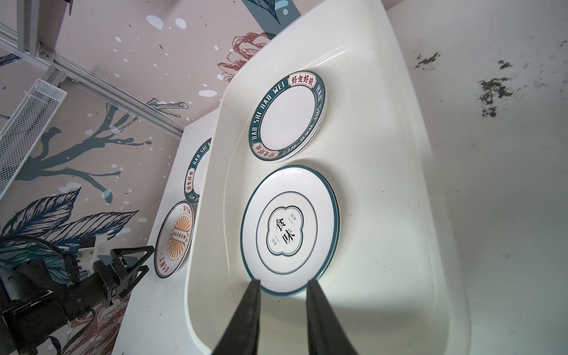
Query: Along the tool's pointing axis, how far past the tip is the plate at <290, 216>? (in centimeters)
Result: 18.8
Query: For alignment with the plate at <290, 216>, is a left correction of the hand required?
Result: Nope.
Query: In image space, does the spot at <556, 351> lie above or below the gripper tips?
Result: Below.
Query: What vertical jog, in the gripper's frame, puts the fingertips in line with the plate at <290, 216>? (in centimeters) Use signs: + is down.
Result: 10.6
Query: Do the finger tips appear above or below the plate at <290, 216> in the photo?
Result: Below.
